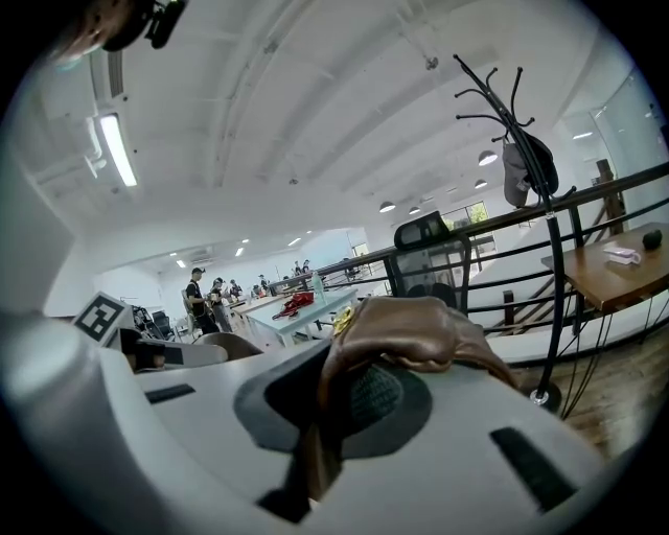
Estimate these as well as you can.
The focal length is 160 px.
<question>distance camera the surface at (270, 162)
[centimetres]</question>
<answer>287.5 cm</answer>
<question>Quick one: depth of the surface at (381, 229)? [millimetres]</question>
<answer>5812 mm</answer>
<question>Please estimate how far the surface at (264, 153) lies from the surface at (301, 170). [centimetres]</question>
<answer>107.9 cm</answer>
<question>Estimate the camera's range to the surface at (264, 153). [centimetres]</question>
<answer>259.6 cm</answer>
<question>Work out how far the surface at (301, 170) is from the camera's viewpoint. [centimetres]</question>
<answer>351.1 cm</answer>
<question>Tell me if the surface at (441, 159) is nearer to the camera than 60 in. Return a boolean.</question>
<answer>false</answer>
